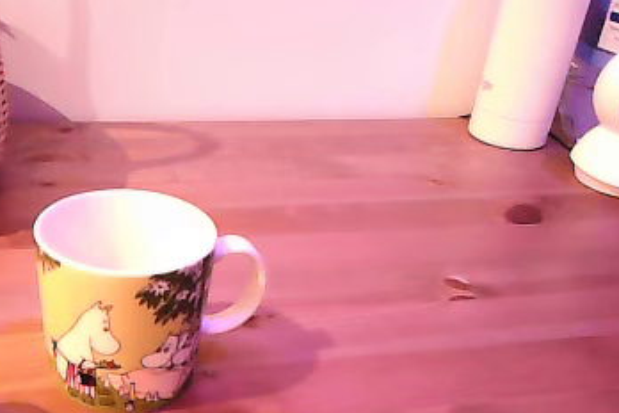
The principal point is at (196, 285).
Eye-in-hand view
1. Estimate where the coffee cup is relative to the camera in 3D, returning x, y, z in cm with axes x right, y down, z forward.
(-2.7, 0.6, 33.5)
